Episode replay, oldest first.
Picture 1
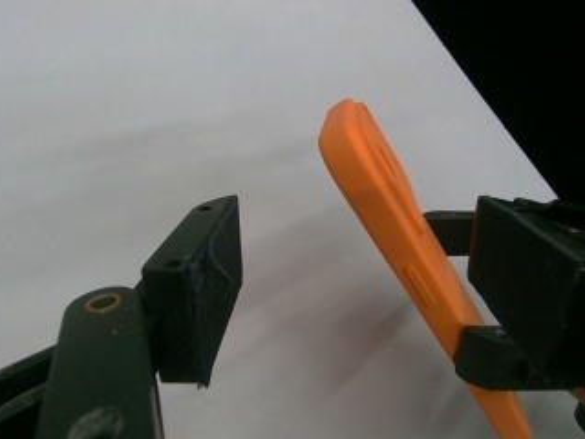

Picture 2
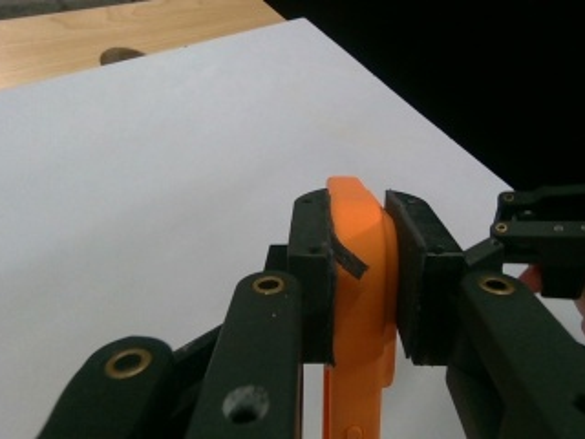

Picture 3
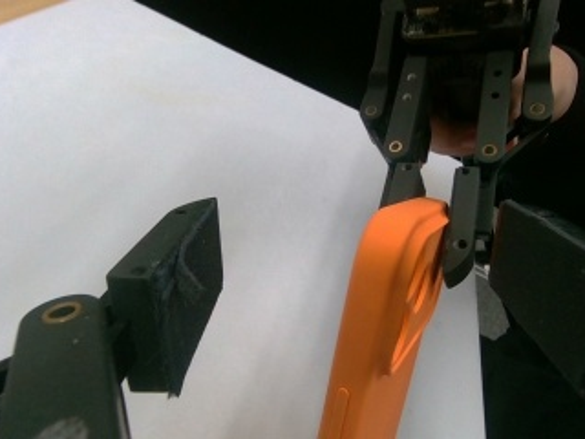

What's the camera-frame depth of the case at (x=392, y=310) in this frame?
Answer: It's about 4.1 inches away.
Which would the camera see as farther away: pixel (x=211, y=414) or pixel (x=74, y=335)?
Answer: Pixel (x=211, y=414) lies farther out.
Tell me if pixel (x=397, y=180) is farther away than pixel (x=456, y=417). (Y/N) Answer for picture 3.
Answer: N
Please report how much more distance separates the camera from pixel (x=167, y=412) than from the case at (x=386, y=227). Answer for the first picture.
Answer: By about 2.2 inches.
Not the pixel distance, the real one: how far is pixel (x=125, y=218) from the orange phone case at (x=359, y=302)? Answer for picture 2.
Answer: Looks like 8.7 inches.
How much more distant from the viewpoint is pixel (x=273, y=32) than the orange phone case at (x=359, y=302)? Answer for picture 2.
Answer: It's 15.2 inches deeper.
